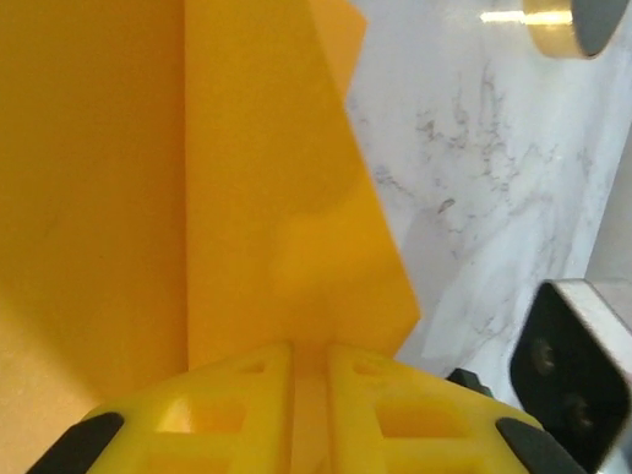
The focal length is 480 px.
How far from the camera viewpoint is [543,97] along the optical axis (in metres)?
0.275

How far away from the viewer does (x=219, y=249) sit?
0.102 meters

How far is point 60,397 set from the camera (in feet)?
0.320

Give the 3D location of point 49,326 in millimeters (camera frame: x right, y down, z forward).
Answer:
(-51, 17, 91)

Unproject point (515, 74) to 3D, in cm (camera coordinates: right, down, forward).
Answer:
(9.8, -8.0, 23.4)

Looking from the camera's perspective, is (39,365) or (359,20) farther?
(359,20)

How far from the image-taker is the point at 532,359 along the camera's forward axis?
0.468 feet

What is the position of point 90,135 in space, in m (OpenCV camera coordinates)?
(-0.042, -0.019, 0.087)

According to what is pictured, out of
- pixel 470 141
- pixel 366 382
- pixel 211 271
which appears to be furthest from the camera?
pixel 470 141

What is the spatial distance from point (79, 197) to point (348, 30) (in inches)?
3.38

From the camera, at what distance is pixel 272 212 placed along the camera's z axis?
0.321 ft

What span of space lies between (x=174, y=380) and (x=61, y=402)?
0.040 meters

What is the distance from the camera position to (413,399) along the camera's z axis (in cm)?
7.1

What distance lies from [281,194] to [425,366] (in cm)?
18.0

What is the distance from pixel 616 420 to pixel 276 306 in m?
0.080

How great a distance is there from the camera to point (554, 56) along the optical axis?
254 mm

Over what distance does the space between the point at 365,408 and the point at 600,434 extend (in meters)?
0.079

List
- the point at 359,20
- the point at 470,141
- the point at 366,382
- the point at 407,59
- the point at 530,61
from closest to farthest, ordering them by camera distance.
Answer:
the point at 366,382 → the point at 359,20 → the point at 407,59 → the point at 470,141 → the point at 530,61

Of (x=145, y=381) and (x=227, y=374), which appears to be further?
(x=145, y=381)

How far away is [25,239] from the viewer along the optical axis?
83mm

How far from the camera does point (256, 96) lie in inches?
3.65

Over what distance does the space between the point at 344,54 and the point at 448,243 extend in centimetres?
12.1
